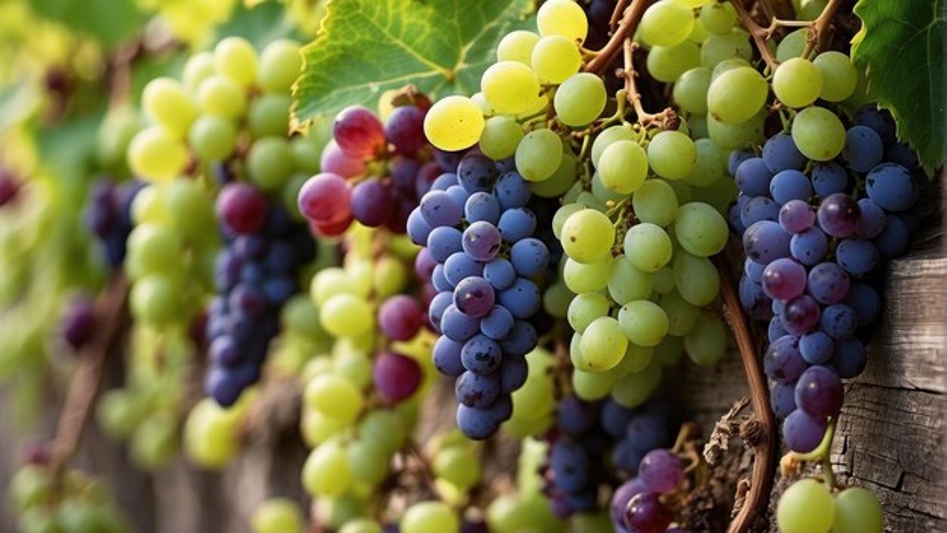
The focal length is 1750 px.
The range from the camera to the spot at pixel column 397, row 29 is 28 inches.
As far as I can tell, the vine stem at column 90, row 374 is 41 inches from the camera.
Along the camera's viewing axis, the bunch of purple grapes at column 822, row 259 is 25 inches out.
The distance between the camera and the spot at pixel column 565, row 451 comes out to 29 inches.
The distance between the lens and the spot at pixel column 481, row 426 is 26 inches.
